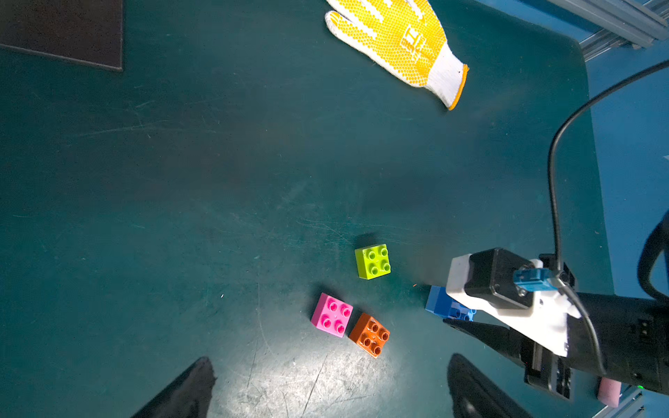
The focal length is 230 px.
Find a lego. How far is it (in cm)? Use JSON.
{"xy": [331, 317], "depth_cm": 23.3}
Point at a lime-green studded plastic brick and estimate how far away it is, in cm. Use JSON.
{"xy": [373, 256], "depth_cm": 25.7}
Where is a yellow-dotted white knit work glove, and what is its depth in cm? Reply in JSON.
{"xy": [393, 31], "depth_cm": 29.3}
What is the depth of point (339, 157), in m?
0.266
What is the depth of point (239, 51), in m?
0.231
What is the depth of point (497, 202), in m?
0.364
